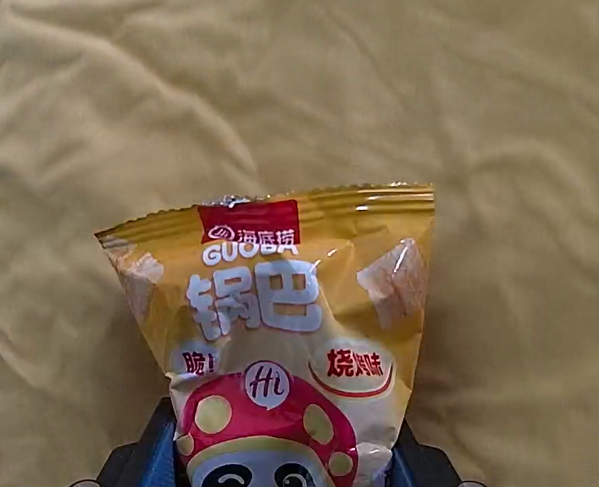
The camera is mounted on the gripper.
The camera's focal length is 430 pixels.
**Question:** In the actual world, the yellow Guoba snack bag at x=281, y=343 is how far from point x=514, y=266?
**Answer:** about 0.07 m

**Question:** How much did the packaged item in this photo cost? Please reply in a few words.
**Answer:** The photo cannot show that.

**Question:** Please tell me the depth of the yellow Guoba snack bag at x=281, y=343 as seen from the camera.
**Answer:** about 0.09 m

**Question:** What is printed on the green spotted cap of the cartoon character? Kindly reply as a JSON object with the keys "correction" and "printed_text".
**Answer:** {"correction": "The spotted cap is red or pink, not green.", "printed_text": "Hi"}

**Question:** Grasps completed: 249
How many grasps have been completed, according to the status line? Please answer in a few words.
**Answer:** 249 grasps.

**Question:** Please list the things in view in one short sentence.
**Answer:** A snack bag, parts of a dark gripper and a wrinkled yellowish-brown cloth are in view.

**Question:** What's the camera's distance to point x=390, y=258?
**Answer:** about 0.09 m

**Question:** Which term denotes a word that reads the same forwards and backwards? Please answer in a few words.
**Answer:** A palindrome.

